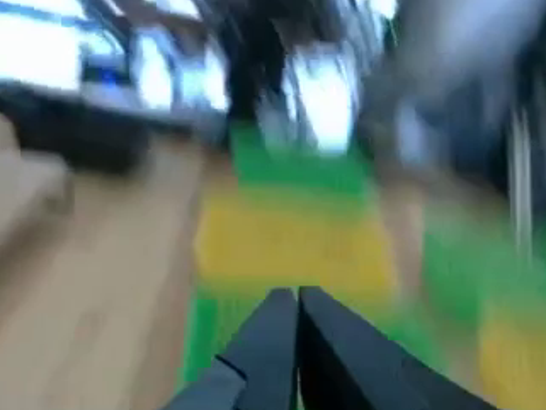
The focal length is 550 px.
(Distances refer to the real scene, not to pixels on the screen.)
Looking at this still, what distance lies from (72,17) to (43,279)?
3756 mm

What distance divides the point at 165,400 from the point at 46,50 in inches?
159.62

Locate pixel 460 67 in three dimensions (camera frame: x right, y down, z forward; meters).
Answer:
(0.253, -0.187, 0.766)

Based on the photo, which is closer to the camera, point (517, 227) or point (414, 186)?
point (517, 227)

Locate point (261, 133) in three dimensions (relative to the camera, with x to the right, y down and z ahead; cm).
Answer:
(-1.8, -10.0, 77.9)

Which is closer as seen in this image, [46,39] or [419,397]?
[419,397]

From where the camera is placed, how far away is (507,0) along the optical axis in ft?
2.407

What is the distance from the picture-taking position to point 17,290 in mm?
406

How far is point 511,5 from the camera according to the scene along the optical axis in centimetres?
73.5

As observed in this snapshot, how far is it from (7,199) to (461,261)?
0.413 m

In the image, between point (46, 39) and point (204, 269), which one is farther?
point (46, 39)

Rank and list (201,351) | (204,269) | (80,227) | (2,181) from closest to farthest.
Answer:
(201,351) < (204,269) < (2,181) < (80,227)

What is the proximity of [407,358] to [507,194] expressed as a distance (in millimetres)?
765

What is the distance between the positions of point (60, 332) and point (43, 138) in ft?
1.033

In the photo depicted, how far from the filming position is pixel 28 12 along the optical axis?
12.398 ft

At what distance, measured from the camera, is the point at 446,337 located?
18.54 inches

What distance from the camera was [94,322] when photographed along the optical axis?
1.284 ft

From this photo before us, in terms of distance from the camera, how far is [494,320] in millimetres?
439

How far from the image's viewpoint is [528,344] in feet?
1.402

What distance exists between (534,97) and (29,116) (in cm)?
67.7

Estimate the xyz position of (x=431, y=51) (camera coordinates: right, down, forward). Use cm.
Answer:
(21.4, -20.8, 76.6)

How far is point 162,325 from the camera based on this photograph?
0.407 meters

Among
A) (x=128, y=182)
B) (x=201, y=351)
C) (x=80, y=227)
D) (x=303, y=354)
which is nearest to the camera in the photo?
(x=303, y=354)
